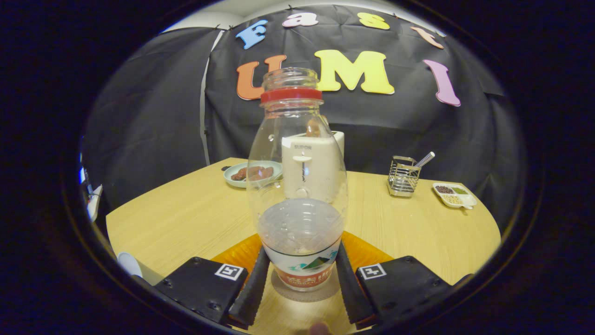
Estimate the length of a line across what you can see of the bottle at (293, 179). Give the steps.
Actual size ≈ 5.8 cm
Edge pixels: (247, 181), (346, 177)
Size in pixels = √((346 − 247)² + (181 − 177)²) = 99 px
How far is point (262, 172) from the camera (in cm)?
7.9
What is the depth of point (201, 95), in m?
0.778
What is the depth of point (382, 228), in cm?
22.7
